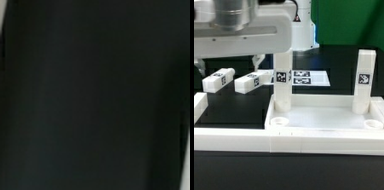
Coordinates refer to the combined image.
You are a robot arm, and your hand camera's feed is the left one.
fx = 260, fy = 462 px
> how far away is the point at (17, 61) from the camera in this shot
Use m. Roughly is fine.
0.19
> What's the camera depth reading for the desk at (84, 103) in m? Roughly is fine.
0.19
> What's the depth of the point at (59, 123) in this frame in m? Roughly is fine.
0.19
